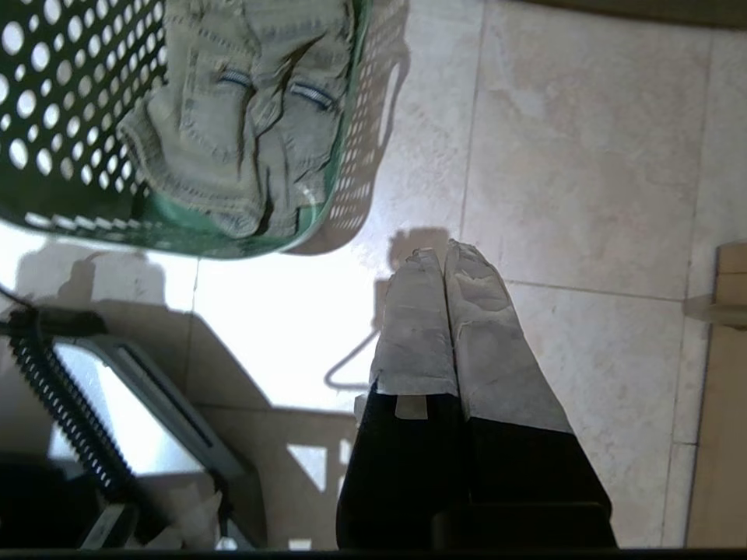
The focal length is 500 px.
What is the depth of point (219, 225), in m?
0.591
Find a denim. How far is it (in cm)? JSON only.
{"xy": [227, 133], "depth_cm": 58.5}
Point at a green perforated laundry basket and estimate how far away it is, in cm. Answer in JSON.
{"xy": [57, 61], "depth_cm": 42.7}
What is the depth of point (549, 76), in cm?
70.1
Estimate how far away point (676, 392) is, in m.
0.723
